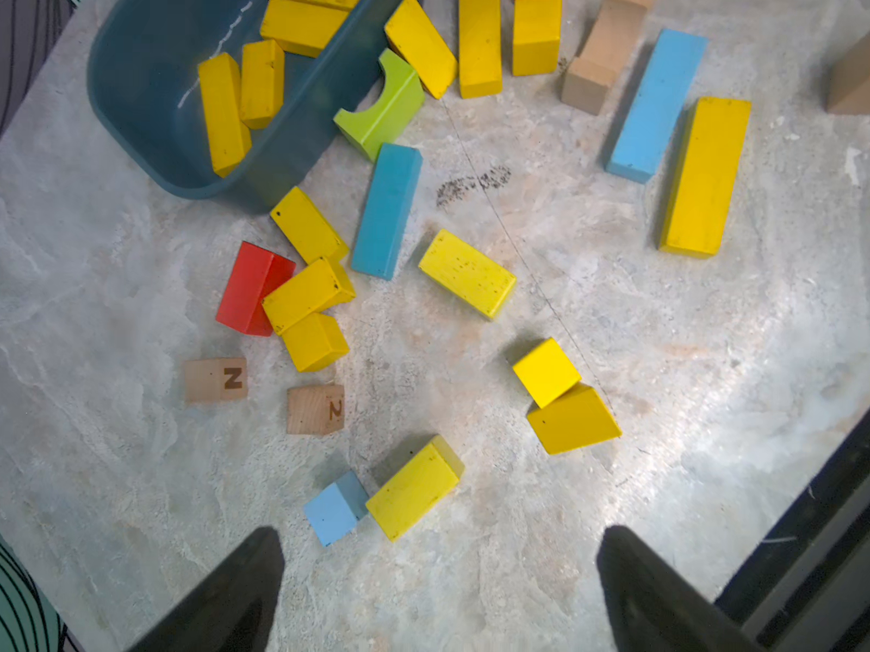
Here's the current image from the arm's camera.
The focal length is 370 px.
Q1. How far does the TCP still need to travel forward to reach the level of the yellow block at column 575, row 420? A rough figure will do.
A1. around 11 cm

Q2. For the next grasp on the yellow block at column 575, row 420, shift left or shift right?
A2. right

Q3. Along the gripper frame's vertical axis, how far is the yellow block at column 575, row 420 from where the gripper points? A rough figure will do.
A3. down by 6 cm

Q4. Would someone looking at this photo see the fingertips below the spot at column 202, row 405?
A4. yes

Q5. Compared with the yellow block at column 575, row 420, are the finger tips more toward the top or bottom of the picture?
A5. bottom

